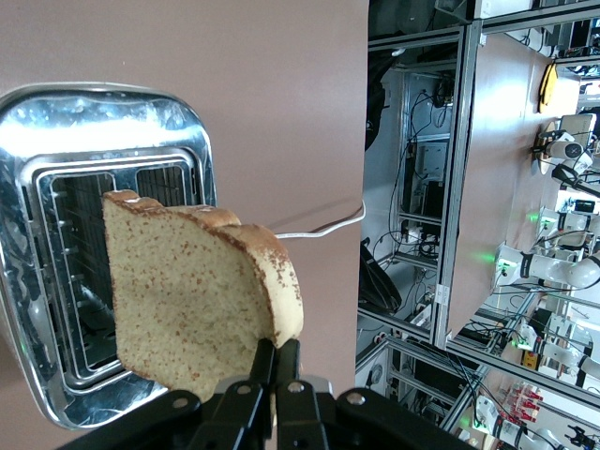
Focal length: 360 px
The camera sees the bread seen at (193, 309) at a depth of 17.8 centimetres.
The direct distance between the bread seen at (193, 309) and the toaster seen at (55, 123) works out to 14.3 centimetres.
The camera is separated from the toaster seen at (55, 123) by 21.4 centimetres.
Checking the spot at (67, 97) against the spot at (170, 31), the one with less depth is the spot at (67, 97).
